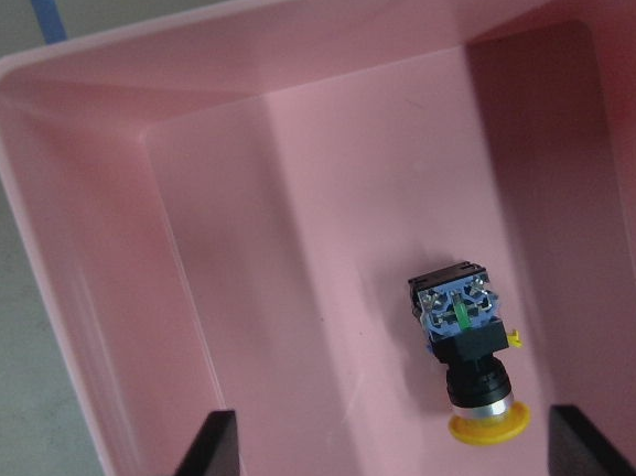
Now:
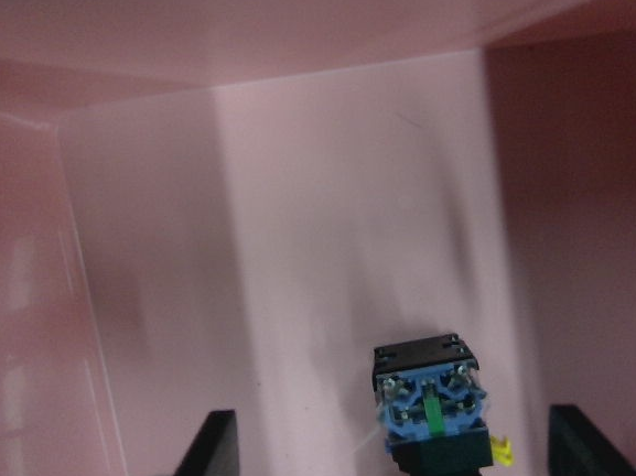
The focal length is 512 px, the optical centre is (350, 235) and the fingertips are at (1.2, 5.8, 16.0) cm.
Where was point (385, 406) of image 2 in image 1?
[426, 314]
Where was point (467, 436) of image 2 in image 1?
[488, 328]
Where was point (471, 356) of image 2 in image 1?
[484, 269]
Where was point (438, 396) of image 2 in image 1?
[463, 302]
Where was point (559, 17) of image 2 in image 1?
[519, 17]
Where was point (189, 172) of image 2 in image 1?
[252, 161]
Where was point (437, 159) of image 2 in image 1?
[439, 131]
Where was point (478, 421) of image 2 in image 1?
[494, 317]
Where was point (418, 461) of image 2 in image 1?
[454, 351]
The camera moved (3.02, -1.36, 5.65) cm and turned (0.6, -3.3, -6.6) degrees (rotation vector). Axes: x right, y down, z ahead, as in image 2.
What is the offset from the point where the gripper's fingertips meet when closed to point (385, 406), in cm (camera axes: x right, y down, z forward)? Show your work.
In image 1: (426, 314)
Lens distortion: small
With the camera's turn undone = (426, 314) rotated by (-0.6, 3.3, 6.6) degrees = (446, 330)
Parallax in y = 330 − 406 = -76 px
Pixels from centre = 330 − 235 = 95 px
Depth = (focal length × move down − pixels from centre × move ahead) / parallax = (512 × (-1.36) − 95 × 5.65) / (-76) = (-696.32 − 536.75) / (-76) = -1233.07 / (-76) = 16.2 cm
Right of the camera = (x − centre x) × depth / focal length = (385 − 350) × 16.2 / 512 = 1.1 cm
Down from the camera = (y − centre y) × depth / focal length = (406 − 235) × 16.2 / 512 = 5.4 cm
Offset = (right, down, depth) − fingertips = (1.1, 5.4, 16.2) − (1.2, 5.8, 16.0) = (-0.1, -0.4, 0.2) cm
Would closing now pinch that exact spot? yes
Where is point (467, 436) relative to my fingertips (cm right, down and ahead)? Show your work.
In image 1: (488, 328)
Lens distortion: small
With the camera's turn undone = (488, 328) rotated by (-0.6, 3.3, 6.6) degrees = (508, 352)
Parallax in y = 352 − 436 = -84 px
Pixels from centre = 352 − 235 = 117 px
Depth = (focal length × move down − pixels from centre × move ahead) / parallax = (512 × (-1.36) − 117 × 5.65) / (-84) = (-696.32 − 661.05) / (-84) = -1357.37 / (-84) = 16.2 cm
Right of the camera = (x − centre x) × depth / focal length = (467 − 350) × 16.2 / 512 = 3.7 cm
Down from the camera = (y − centre y) × depth / focal length = (436 − 235) × 16.2 / 512 = 6.4 cm
Offset = (right, down, depth) − fingertips = (3.7, 6.4, 16.2) − (1.2, 5.8, 16.0) = (2.5, 0.6, 0.2) cm
Would closing now pinch that exact spot? maybe
